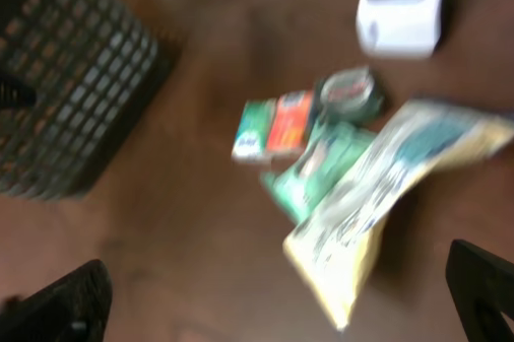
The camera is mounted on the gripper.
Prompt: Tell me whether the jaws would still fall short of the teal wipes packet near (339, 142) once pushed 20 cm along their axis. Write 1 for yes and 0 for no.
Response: 1

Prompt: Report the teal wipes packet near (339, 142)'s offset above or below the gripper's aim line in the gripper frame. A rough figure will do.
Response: In the gripper's frame, the vertical correction needed to align with the teal wipes packet near (339, 142) is 6 cm down.

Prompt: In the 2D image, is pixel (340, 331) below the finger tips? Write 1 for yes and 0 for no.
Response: 1.

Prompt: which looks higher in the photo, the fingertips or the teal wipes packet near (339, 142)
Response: In the photo, the teal wipes packet near (339, 142) appears higher than the fingertips.

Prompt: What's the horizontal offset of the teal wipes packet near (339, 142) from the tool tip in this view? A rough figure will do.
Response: Roughly 7 cm to the right for the teal wipes packet near (339, 142).

